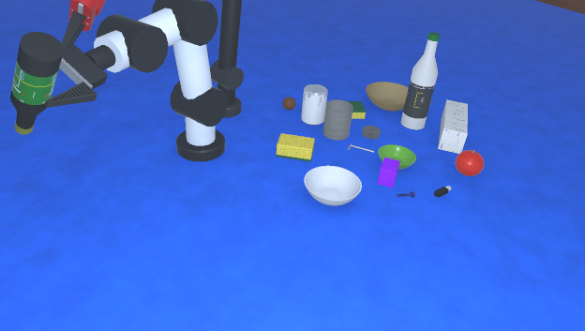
(1) what depth is the bowl at pixel (387, 95) at
A: 241 centimeters
B: 107 centimeters
C: 362 centimeters
D: 160 centimeters
Solution: D
(2) Find the real distance, not the image one, between the can at pixel (314, 104) and the box at pixel (454, 127).
A: 60 centimeters
B: 20 centimeters
C: 29 centimeters
D: 42 centimeters
Solution: D
(3) please estimate depth for the spot at pixel (427, 32)
A: 230 centimeters
B: 2320 centimeters
C: 497 centimeters
D: 1074 centimeters
Solution: A
(4) Distance of the bowl at pixel (387, 95) relative to the bottle at pixel (35, 77)?
A: 227 centimeters
B: 117 centimeters
C: 60 centimeters
D: 443 centimeters
Solution: B
